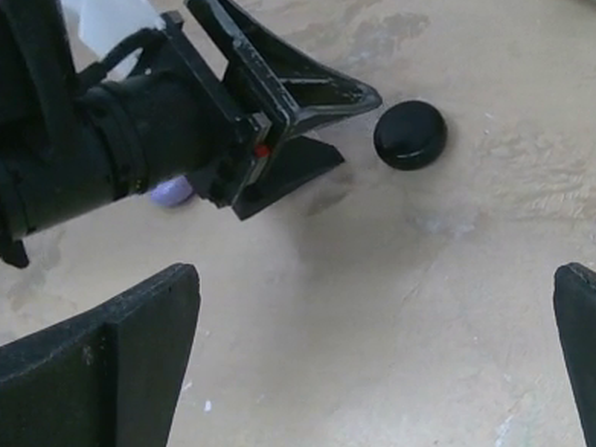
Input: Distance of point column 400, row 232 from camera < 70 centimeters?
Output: Yep.
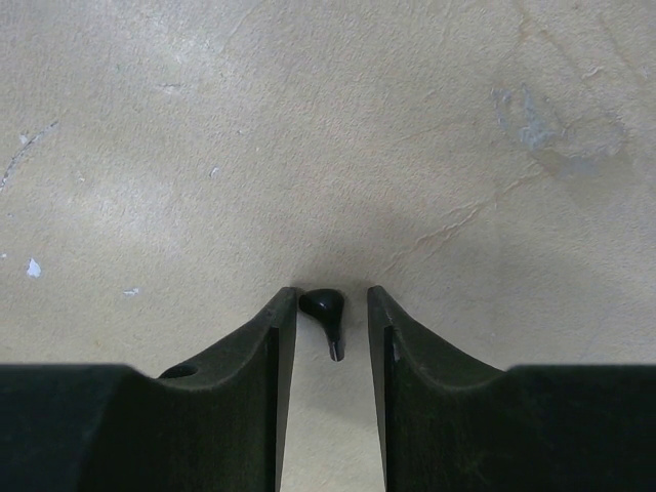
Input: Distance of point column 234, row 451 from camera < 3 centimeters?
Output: Nope.
